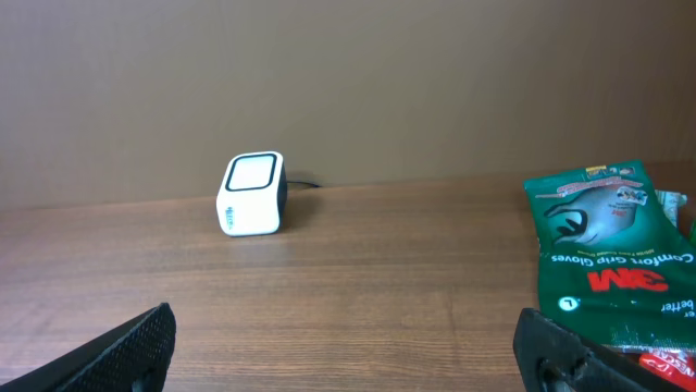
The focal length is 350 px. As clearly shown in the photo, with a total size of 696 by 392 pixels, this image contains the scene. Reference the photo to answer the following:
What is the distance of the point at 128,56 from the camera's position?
0.566 m

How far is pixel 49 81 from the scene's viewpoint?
0.592 m

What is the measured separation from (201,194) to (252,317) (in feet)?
1.235

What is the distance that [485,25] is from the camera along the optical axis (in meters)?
0.514

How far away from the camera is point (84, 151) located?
2.128ft

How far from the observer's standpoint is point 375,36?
530 mm

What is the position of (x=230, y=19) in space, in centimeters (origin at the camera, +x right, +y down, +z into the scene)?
(-17.4, -26.6, 53.1)

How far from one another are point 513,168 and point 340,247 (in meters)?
0.352

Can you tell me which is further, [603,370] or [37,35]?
[37,35]

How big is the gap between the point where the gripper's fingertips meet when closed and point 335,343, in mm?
253

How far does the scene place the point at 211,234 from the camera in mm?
533

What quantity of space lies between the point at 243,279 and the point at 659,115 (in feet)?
2.221

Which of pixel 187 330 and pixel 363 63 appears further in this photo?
pixel 363 63

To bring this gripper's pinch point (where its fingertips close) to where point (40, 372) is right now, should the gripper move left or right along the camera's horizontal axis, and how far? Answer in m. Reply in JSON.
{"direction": "left", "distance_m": 0.052}

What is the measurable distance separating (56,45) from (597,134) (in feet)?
2.935

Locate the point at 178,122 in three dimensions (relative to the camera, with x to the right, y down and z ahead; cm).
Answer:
(-28.9, -12.6, 61.1)

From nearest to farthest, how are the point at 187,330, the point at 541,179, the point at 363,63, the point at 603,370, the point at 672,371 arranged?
the point at 603,370
the point at 672,371
the point at 187,330
the point at 541,179
the point at 363,63

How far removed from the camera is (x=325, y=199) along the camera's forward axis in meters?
0.598

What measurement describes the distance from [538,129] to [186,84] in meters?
0.586

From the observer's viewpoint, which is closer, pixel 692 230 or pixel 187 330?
pixel 187 330

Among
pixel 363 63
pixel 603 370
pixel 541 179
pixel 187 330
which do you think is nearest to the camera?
pixel 603 370

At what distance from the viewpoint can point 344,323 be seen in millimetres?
345

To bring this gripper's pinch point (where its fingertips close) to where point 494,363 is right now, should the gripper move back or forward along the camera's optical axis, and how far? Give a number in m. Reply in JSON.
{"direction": "forward", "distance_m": 0.193}

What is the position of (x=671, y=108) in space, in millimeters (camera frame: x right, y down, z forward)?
(514, -136, 550)

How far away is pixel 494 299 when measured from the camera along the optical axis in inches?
13.82

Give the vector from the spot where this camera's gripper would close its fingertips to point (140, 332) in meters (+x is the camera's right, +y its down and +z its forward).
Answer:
(-0.046, -0.003, -0.015)

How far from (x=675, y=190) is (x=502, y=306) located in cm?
37.6
